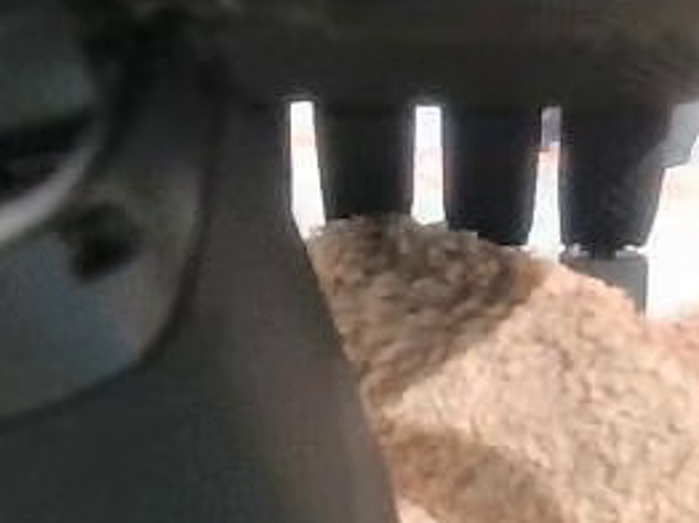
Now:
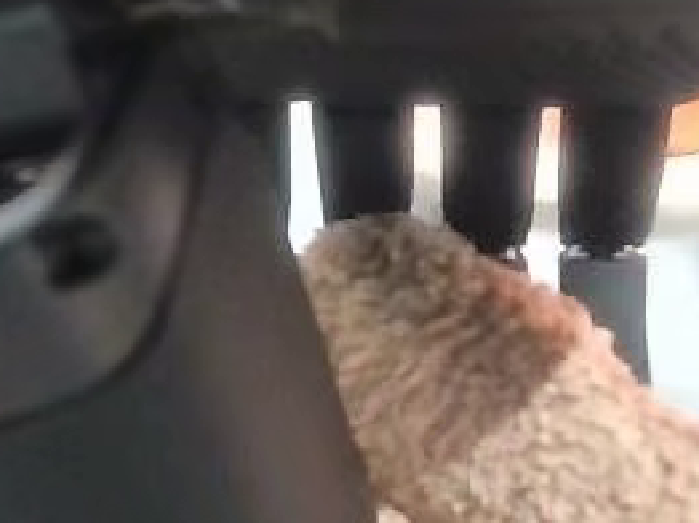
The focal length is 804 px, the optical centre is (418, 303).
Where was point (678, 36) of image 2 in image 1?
on the gripper
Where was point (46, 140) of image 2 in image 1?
on the gripper
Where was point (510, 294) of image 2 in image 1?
moved
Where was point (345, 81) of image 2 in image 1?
on the gripper
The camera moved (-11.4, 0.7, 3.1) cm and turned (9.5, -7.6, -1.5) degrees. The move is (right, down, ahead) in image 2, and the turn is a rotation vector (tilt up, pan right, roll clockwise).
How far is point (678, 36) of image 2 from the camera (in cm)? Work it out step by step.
Same point in image 1: it moves with the camera, so can't triangulate
Estimated depth: about 6.1 cm
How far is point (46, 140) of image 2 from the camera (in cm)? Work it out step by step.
Same point in image 1: it moves with the camera, so can't triangulate
Estimated depth: about 5.2 cm
